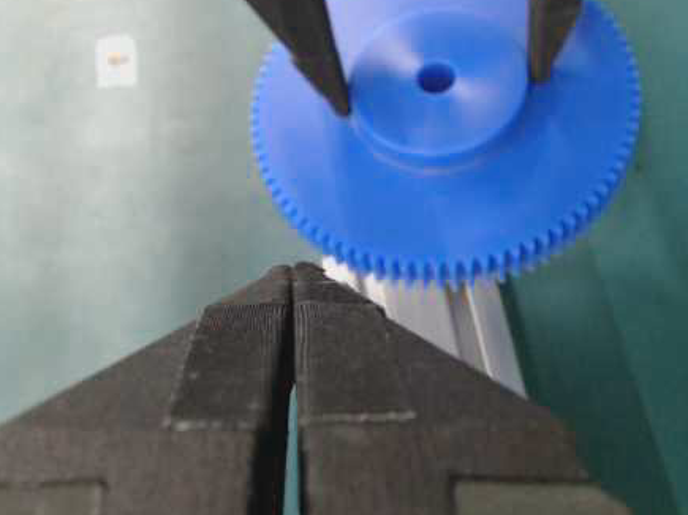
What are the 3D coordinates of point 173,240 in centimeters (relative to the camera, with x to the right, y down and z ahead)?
(-6.8, -0.7, 40.9)

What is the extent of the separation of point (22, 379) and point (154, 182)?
0.325 ft

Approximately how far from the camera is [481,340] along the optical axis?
357mm

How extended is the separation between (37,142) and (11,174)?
0.75 inches

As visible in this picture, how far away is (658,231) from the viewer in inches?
15.55

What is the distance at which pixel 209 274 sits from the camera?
0.40 m

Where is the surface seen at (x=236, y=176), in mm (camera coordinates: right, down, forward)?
(-45, -34, 426)

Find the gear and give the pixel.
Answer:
[449,190]

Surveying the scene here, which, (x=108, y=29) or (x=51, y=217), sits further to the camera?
(x=108, y=29)

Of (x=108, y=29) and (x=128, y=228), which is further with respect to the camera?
(x=108, y=29)

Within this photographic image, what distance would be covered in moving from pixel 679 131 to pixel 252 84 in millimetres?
181

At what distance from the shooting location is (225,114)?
1.458 feet

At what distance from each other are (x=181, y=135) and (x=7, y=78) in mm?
93

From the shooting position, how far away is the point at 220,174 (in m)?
0.43

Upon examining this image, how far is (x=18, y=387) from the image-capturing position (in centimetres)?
37.8

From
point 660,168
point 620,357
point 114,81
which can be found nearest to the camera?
point 620,357

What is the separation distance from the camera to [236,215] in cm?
41.4

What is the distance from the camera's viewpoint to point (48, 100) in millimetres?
457
